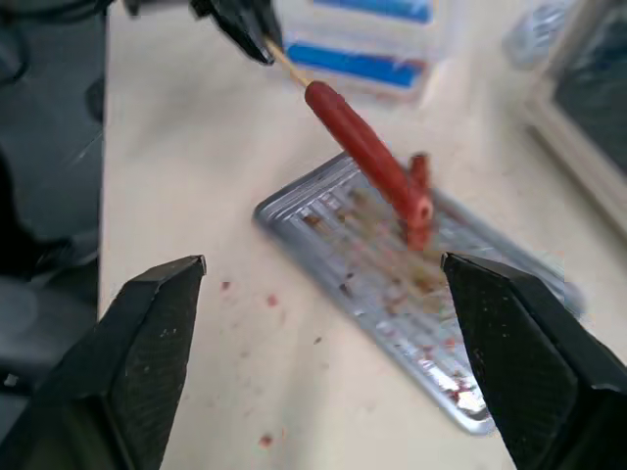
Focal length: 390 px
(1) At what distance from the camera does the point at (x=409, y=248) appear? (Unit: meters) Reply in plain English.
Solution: The point at (x=409, y=248) has a depth from the camera of 0.306 m.
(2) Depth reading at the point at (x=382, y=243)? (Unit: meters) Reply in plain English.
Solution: In camera coordinates, the point at (x=382, y=243) has a depth of 0.307 m.
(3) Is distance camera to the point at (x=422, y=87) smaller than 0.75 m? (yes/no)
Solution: yes
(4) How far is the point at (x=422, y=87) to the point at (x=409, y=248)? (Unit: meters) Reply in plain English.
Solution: The Euclidean distance from the point at (x=422, y=87) to the point at (x=409, y=248) measures 0.229 m.
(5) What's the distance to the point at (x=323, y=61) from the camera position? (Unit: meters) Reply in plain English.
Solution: The camera is separated from the point at (x=323, y=61) by 0.394 m.
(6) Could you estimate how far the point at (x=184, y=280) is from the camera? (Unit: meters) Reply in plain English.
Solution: The point at (x=184, y=280) is at a depth of 0.083 m.
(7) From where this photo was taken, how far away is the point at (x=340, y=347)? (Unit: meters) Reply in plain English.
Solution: The distance from the camera to the point at (x=340, y=347) is 0.262 m.
